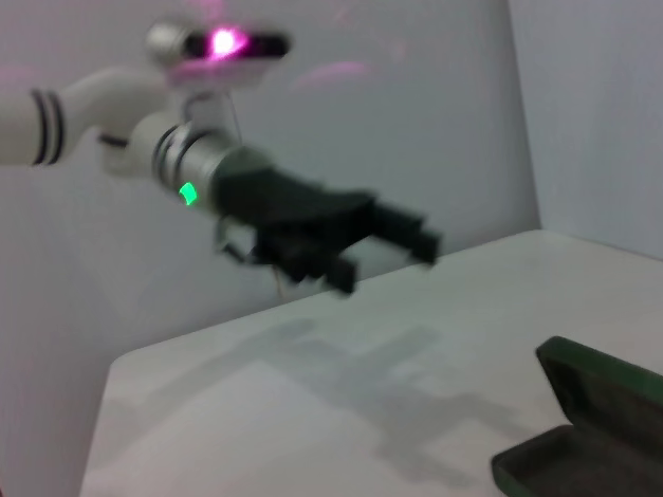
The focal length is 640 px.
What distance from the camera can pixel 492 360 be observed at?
21.28 inches

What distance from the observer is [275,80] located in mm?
706

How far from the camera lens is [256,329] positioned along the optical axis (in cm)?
71.0

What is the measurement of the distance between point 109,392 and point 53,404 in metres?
0.12

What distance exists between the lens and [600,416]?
373mm

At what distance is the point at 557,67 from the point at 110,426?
599 millimetres

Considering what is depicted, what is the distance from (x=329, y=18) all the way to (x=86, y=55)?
0.26 meters

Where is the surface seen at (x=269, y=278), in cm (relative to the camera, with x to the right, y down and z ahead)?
(-7.4, 3.6, 75.8)

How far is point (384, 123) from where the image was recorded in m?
0.76

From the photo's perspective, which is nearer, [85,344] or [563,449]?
[563,449]

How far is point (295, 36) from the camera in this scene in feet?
2.32

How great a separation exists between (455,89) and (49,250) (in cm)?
50.1

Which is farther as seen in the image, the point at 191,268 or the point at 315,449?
the point at 191,268

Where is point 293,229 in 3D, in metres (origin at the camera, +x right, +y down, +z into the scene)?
(-0.023, -0.011, 0.387)

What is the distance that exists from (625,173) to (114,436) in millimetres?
558

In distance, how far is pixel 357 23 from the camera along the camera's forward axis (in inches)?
28.78

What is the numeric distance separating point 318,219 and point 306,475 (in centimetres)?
18.2

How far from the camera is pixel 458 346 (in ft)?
1.89

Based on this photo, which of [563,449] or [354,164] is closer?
[563,449]

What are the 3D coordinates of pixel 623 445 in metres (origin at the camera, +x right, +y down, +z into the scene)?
(0.165, 0.111, 0.364)

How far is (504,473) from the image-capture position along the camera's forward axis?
1.235 ft
